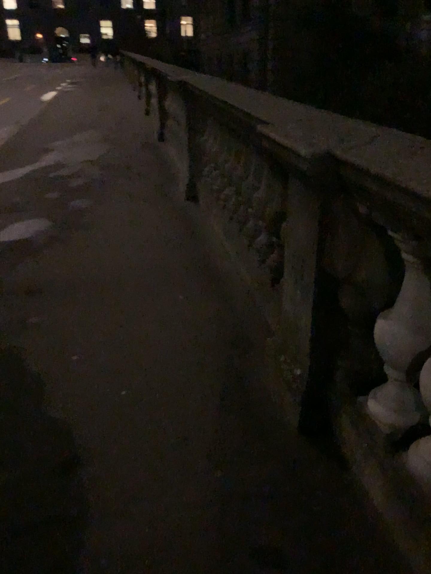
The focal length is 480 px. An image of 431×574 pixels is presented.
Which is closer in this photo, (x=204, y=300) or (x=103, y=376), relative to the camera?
(x=103, y=376)

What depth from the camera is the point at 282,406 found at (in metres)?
1.96

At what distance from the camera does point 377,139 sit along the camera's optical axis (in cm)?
152

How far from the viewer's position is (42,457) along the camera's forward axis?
179cm

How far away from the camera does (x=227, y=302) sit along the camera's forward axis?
282 centimetres

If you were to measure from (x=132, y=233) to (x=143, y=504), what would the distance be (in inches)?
105

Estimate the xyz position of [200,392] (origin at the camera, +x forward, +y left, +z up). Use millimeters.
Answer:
(2098, 65, -492)

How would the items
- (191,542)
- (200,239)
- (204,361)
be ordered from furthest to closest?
(200,239), (204,361), (191,542)

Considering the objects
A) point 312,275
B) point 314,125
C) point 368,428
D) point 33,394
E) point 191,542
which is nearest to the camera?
point 191,542

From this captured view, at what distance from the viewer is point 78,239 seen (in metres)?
3.88

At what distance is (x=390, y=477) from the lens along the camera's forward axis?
4.60ft

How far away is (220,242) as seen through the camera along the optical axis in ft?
11.9

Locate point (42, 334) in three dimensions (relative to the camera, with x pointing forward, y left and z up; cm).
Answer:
(258, 93, -29)

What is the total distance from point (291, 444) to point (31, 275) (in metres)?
2.27

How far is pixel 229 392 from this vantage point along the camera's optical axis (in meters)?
2.09

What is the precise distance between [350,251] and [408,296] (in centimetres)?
32

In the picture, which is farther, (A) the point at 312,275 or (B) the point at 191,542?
(A) the point at 312,275

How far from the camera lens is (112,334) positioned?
100 inches

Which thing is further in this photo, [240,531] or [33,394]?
[33,394]

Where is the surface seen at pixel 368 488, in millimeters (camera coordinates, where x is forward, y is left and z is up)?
(1523, -490, -665)

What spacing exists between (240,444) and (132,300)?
1329 mm

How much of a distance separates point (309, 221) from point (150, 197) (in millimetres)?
3479

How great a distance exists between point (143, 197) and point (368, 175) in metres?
3.93
